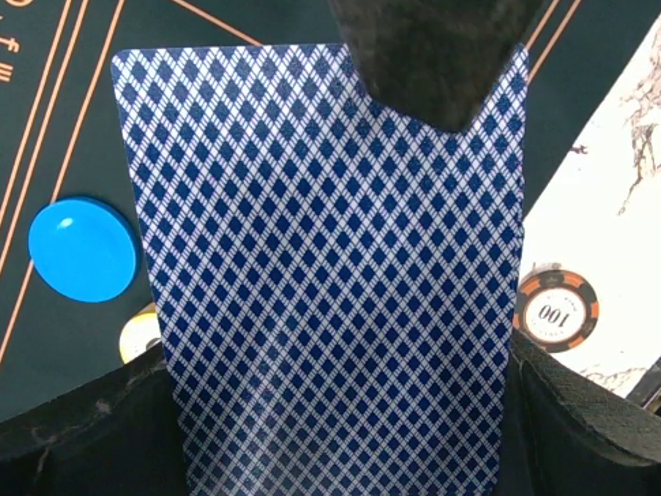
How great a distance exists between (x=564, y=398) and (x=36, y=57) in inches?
9.93

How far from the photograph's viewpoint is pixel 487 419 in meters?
0.11

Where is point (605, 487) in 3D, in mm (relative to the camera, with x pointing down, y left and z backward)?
(28, -32, -65)

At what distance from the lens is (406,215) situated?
0.10m

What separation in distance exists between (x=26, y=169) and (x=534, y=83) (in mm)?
224

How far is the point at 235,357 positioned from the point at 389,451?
35 millimetres

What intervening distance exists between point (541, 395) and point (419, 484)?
3.8 cm

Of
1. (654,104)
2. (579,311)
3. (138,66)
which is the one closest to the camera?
(138,66)

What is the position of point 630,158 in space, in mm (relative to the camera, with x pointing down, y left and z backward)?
(-38, -127, -240)

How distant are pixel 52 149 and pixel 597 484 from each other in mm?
263

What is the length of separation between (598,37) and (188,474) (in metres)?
0.21

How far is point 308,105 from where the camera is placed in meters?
0.09

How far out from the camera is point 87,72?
0.26 metres

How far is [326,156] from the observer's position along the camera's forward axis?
0.10m

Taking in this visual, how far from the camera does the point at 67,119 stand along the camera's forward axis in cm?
26.4

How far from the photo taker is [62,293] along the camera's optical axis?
28.7 cm

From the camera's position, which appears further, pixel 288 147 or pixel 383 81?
pixel 288 147

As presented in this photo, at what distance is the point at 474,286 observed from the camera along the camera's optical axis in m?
0.10

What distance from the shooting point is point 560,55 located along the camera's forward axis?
0.23 m

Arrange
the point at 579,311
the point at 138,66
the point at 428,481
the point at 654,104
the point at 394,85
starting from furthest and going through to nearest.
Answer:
the point at 579,311 > the point at 654,104 > the point at 428,481 > the point at 138,66 > the point at 394,85

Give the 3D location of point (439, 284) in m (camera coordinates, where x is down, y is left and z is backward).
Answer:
(0.006, -0.019, -0.102)

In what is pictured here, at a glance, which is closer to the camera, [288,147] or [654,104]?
[288,147]

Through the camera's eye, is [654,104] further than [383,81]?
Yes
